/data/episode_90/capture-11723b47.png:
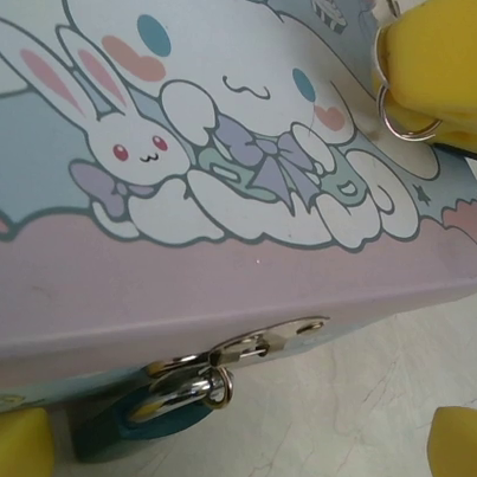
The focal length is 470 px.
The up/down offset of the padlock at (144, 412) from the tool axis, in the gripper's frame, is 0.007 m up.
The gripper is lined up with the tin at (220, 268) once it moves 0.003 m left and 0.045 m up.
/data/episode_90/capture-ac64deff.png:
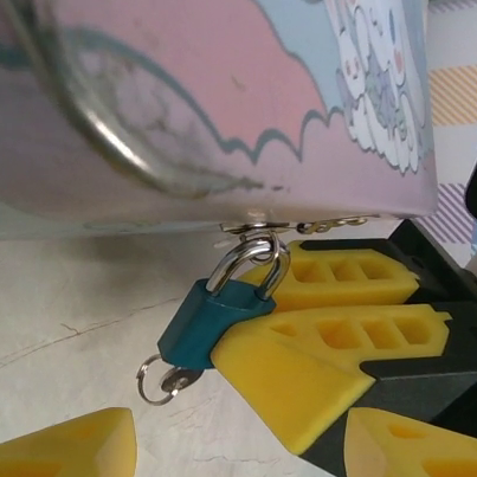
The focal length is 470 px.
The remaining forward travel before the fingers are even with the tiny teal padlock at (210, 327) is 0.030 m.
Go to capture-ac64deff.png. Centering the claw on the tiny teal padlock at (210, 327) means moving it 0.007 m left and 0.004 m up.
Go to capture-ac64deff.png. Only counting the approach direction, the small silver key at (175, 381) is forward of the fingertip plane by 0.040 m.
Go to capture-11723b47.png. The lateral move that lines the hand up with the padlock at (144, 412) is 0.019 m left.
